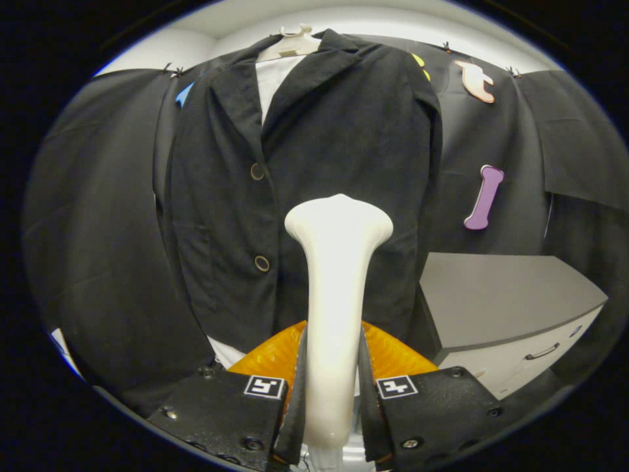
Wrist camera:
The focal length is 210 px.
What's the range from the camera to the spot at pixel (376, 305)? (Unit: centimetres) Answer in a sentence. The range from the camera to the spot at pixel (376, 305) is 24.6 cm.
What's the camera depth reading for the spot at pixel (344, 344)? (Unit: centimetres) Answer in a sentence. The distance from the camera to the spot at pixel (344, 344) comes out to 9.9 cm.
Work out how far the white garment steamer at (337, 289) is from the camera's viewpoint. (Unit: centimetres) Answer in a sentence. From the viewpoint of this photo, the white garment steamer at (337, 289) is 11.9 cm away.
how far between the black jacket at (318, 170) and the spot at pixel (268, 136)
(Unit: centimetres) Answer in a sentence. The segment joining the black jacket at (318, 170) and the spot at pixel (268, 136) has a length of 7.9 cm.
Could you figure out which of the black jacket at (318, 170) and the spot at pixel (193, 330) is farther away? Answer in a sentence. Between the spot at pixel (193, 330) and the black jacket at (318, 170), the one that lies farther from the camera is the spot at pixel (193, 330).
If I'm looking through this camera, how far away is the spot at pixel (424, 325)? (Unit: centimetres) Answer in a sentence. Looking through the camera, the spot at pixel (424, 325) is about 23.0 cm away.
